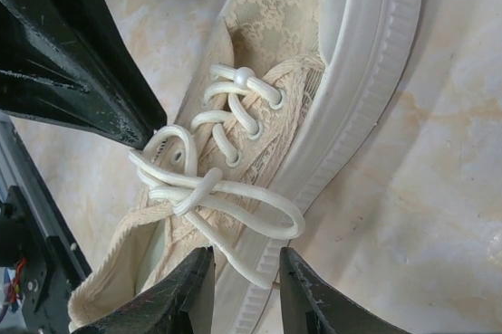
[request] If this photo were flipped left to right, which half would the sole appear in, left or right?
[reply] left
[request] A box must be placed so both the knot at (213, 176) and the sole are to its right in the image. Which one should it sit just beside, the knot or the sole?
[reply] the knot
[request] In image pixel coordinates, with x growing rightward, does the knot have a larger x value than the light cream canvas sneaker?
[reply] no
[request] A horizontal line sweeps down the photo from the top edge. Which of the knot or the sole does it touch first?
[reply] the sole
